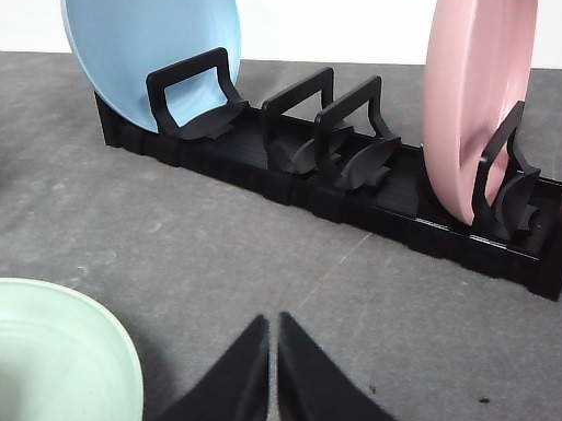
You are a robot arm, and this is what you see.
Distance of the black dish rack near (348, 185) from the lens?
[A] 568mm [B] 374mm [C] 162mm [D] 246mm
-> [B]
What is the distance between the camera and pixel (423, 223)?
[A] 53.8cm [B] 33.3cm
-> [B]
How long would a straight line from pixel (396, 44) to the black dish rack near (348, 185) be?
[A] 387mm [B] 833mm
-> [A]
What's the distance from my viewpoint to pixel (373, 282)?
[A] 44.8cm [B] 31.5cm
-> [B]
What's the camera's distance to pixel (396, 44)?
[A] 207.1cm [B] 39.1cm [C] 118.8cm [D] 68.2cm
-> [D]
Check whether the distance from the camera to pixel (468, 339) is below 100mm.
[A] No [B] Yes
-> [A]
